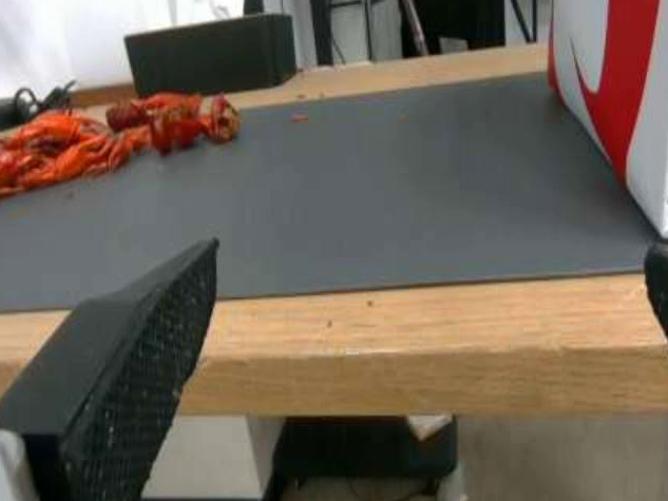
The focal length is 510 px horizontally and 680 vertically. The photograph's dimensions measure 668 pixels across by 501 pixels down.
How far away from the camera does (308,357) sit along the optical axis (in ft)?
0.62

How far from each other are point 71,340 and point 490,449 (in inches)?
49.59

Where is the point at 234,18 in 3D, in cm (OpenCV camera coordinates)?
(-13.9, -24.6, 73.4)

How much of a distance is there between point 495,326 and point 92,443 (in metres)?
0.14

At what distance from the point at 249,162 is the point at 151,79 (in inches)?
17.10

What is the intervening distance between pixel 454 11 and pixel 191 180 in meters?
2.38

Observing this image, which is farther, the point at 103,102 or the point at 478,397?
the point at 103,102

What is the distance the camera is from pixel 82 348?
0.09 meters

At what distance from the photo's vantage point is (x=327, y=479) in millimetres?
1254

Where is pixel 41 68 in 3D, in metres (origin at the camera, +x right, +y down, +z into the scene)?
(-0.515, -0.244, 0.952)

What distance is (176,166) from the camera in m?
0.45

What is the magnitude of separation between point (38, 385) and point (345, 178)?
28.2 cm

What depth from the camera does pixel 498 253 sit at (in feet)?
0.74

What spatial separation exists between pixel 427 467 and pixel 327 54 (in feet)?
2.95

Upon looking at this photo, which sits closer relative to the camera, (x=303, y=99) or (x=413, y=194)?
(x=413, y=194)

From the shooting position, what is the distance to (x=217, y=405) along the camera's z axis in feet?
0.67

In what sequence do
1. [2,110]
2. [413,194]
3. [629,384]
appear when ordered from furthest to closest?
[2,110] > [413,194] > [629,384]

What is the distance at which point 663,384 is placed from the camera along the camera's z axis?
0.16m

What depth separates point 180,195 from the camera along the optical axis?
38.0 cm

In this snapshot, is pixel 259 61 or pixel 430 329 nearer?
pixel 430 329

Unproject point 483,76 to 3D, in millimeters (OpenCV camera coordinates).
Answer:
(177, -154, 588)

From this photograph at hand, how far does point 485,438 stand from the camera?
1.25m

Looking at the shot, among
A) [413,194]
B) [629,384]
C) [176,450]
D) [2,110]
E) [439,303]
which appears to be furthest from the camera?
[176,450]
